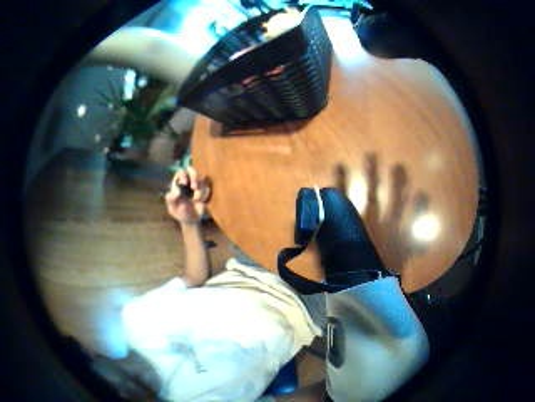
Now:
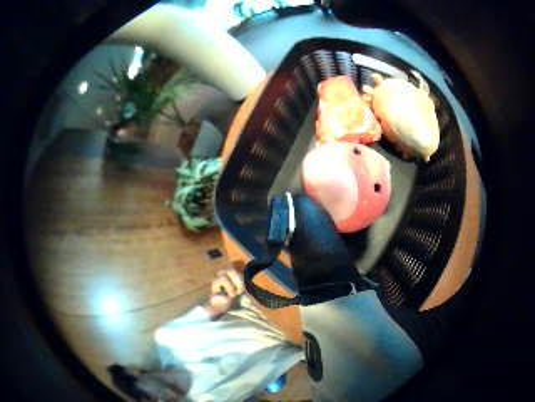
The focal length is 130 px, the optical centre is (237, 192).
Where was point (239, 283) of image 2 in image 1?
[196, 184]
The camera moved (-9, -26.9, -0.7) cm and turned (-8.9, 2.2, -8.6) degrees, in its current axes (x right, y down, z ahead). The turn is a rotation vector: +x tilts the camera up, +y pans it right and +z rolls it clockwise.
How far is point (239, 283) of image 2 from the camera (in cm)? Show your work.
Match in image 1: (196, 184)
Lens distortion: too large to triangulate
Depth by eye: about 24.9 cm
